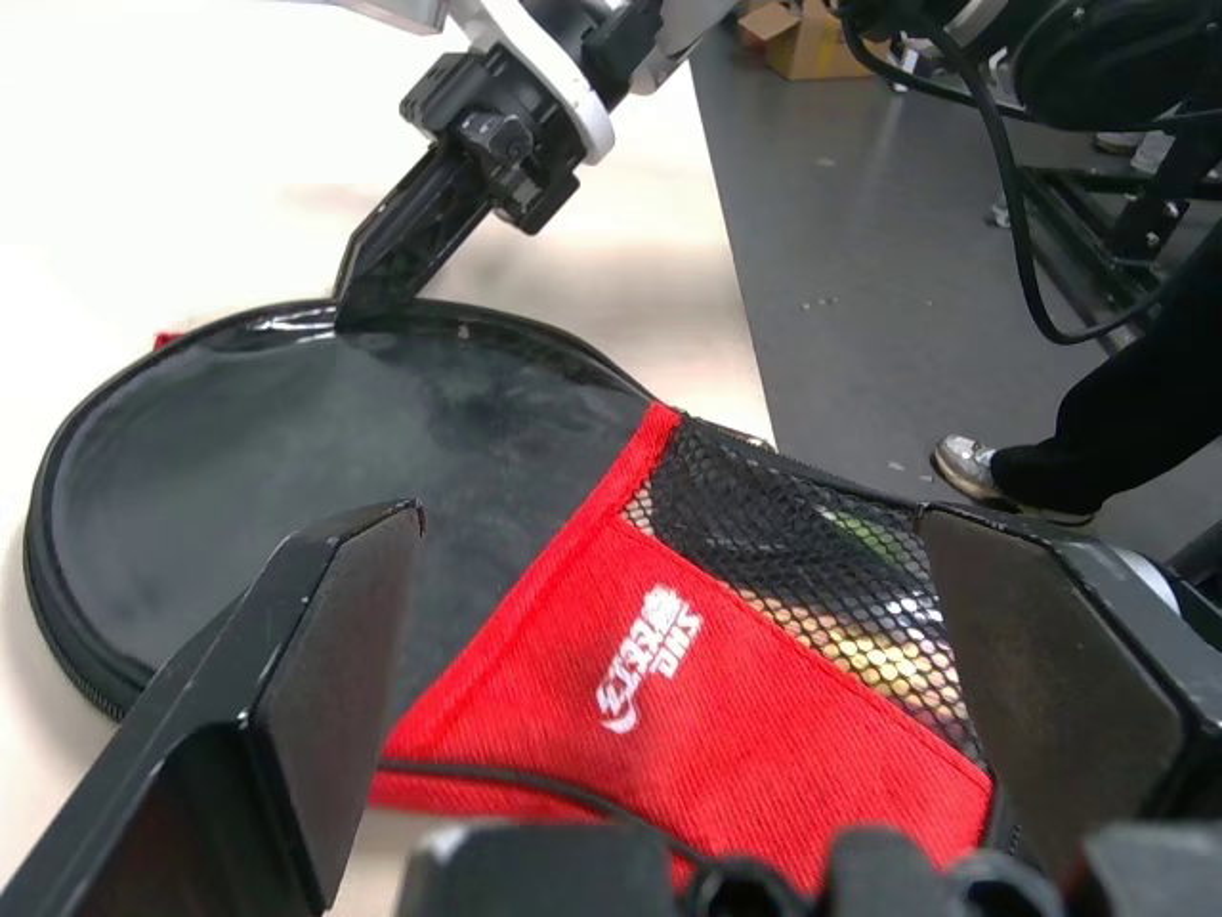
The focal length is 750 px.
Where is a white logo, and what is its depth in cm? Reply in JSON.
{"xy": [663, 631], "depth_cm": 18.6}
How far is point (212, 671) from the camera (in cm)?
6.1
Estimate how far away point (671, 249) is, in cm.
35.8
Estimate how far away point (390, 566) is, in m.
0.089
